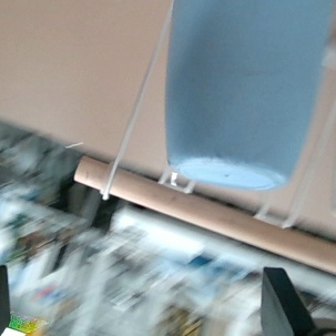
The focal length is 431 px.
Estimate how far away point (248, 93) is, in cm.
16.1
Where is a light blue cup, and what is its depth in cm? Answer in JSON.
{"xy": [247, 53], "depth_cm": 16.5}
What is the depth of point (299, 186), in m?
0.699
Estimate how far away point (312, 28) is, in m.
0.172
